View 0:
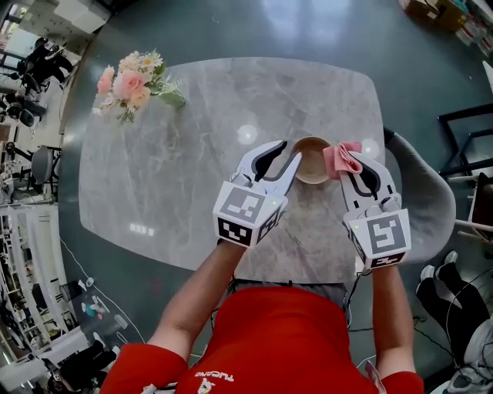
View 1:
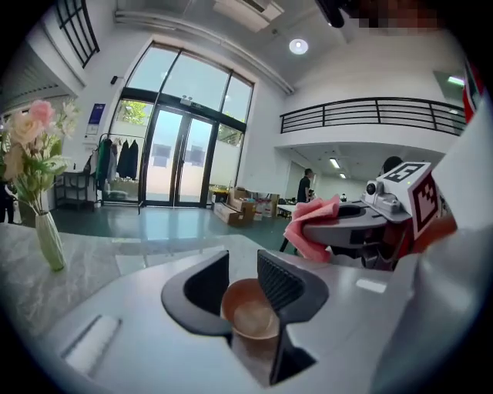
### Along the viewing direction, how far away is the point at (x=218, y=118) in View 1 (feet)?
9.2 feet

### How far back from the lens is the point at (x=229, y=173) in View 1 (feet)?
11.1 feet

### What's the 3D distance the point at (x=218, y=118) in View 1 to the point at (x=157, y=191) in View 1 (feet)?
8.1 feet

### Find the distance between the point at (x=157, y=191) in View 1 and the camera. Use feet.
7.8 feet

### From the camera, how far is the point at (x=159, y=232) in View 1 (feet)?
5.0 feet

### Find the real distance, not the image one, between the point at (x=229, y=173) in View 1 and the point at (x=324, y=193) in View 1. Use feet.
18.4 feet

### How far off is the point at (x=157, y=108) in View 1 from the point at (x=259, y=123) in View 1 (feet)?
9.3 feet

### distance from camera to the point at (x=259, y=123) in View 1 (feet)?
10.8 feet

